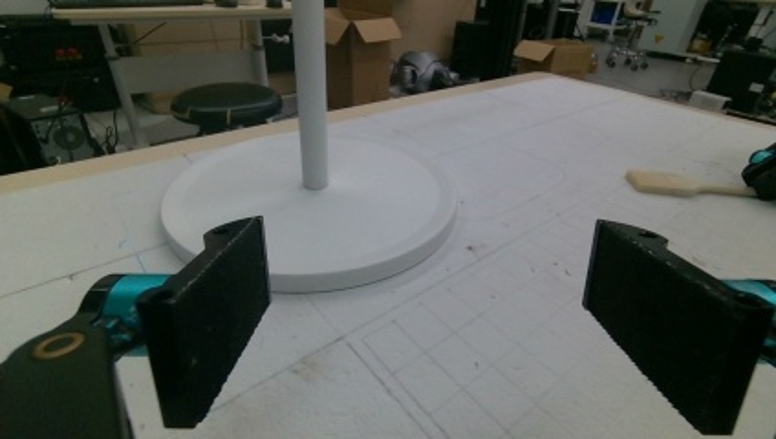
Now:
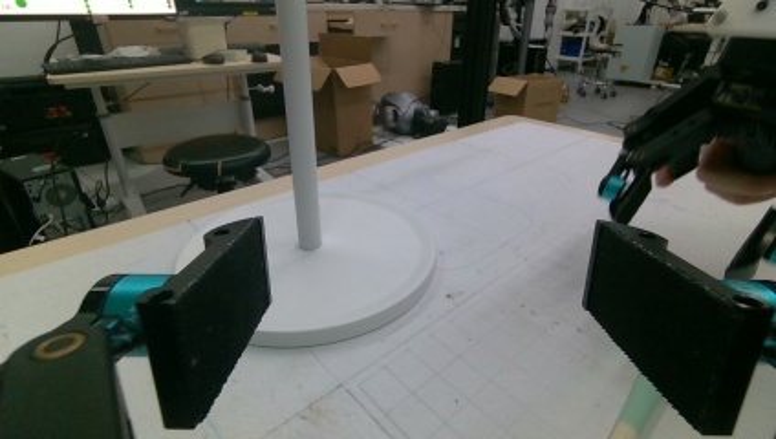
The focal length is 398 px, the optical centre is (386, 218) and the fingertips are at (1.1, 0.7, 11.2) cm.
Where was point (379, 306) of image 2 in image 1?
[390, 254]
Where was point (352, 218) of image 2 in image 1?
[364, 160]
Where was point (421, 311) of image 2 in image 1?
[438, 263]
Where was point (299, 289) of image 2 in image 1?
[299, 230]
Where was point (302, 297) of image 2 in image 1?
[302, 239]
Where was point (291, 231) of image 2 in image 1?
[295, 170]
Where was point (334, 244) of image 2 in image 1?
[342, 185]
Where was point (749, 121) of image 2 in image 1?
out of view
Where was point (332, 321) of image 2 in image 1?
[334, 266]
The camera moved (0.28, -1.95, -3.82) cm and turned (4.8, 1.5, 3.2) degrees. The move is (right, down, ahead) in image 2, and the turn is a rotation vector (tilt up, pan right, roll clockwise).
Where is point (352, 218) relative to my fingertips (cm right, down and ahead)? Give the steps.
In image 1: (364, 160)
Lens distortion: small
With the camera's turn undone = (364, 160) rotated by (-4.8, -1.5, -3.2) degrees = (352, 195)
Disparity in y = 195 − 218 = -23 px
Pixels from centre = 195 − 218 = -23 px
Depth = (focal length × move down − pixels from centre × move ahead) ÷ disparity = (398 × (-1.95) − (-23) × (-3.82)) ÷ (-23) = (-776.1 − 87.86) ÷ (-23) = -863.96 ÷ (-23) = 37.6 cm
Right of the camera = (x − centre x) × depth ÷ focal length = (352 − 386) × 37.6 ÷ 398 = -3.2 cm
Down from the camera = (y − centre y) × depth ÷ focal length = (218 − 218) × 37.6 ÷ 398 = 0.0 cm
From the fingertips = (right, down, depth) − fingertips = (-3.2, 0.0, 37.6) − (1.1, 0.7, 11.2) = (-4.3, -0.7, 26.4) cm
Between the fingers? no
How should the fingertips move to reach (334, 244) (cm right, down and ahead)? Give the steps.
In image 1: (342, 185)
Lens distortion: small
With the camera's turn undone = (342, 185) rotated by (-4.8, -1.5, -3.2) degrees = (331, 221)
Disparity in y = 221 − 244 = -23 px
Pixels from centre = 221 − 218 = 3 px
Depth = (focal length × move down − pixels from centre × move ahead) ÷ disparity = (398 × (-1.95) − 3 × (-3.82)) ÷ (-23) = (-776.1 − (-11.46)) ÷ (-23) = -764.64 ÷ (-23) = 33.2 cm
Right of the camera = (x − centre x) × depth ÷ focal length = (334 − 386) × 33.2 ÷ 398 = -4.3 cm
Down from the camera = (y − centre y) × depth ÷ focal length = (244 − 218) × 33.2 ÷ 398 = 2.2 cm
From the fingertips = (right, down, depth) − fingertips = (-4.3, 2.2, 33.2) − (1.1, 0.7, 11.2) = (-5.4, 1.5, 22.0) cm
Between the fingers? no
